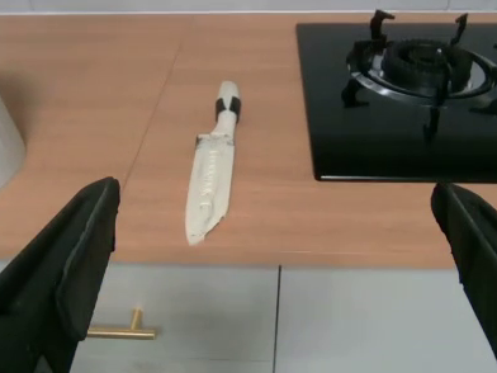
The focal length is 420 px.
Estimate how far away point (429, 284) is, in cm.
36.3
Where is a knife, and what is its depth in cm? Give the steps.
Location: (212, 173)
Opposite edges: (194, 161), (232, 165)
Size in the image = sqrt((232 - 194)^2 + (165 - 161)^2) = 38 px
Actual size ≈ 3.8 cm
Distance = focal length * actual size / size in the image = 420 * 3.8 / 38 = 42.0 cm
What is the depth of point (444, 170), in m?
0.424
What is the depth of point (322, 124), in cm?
47.7
